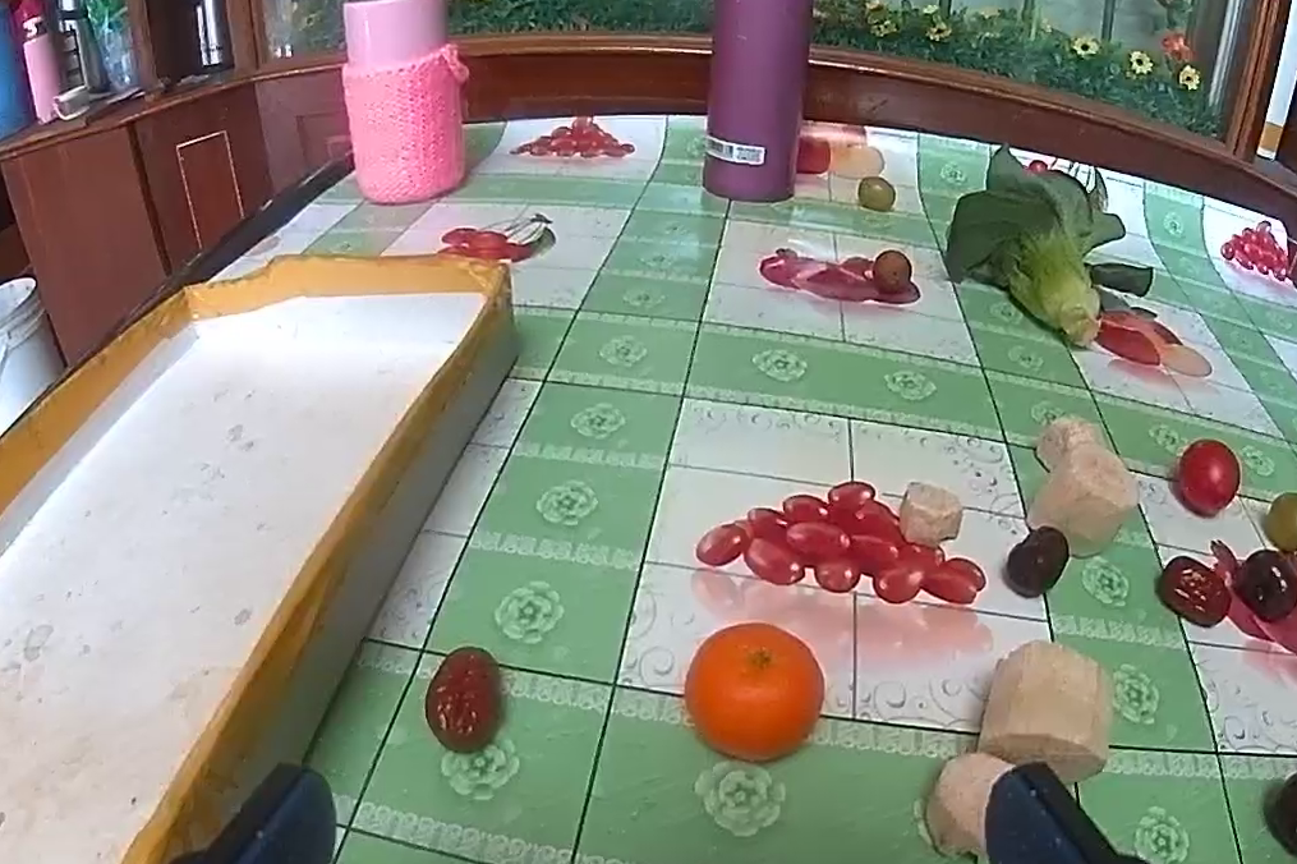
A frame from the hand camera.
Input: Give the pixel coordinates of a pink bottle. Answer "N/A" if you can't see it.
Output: column 405, row 92
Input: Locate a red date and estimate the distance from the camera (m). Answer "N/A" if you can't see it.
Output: column 463, row 699, 0.195 meters
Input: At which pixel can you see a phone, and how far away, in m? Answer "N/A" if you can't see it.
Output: N/A
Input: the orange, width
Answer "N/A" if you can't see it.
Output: 0.035 meters.
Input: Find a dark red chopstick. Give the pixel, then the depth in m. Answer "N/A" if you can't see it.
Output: N/A
